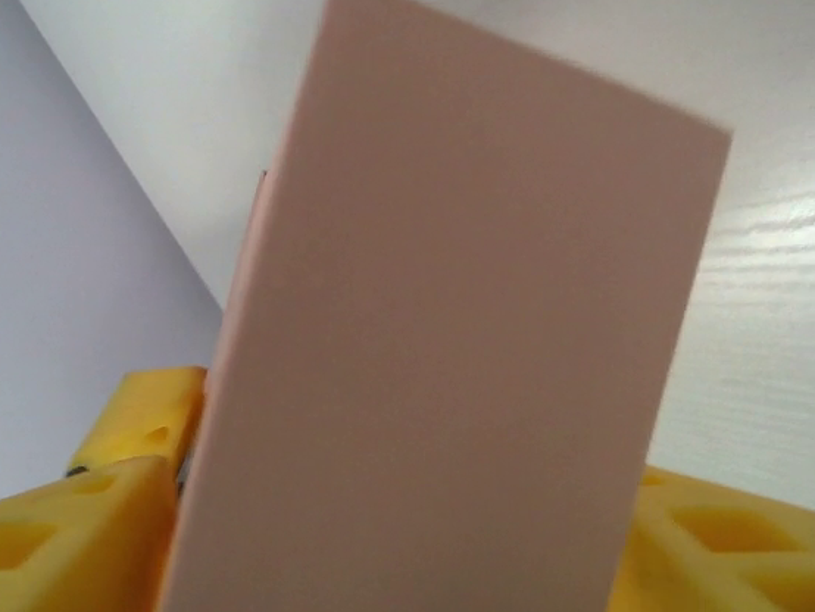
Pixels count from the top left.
- Is the paper box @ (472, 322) less than 3 inches from where the fingers end?
- yes
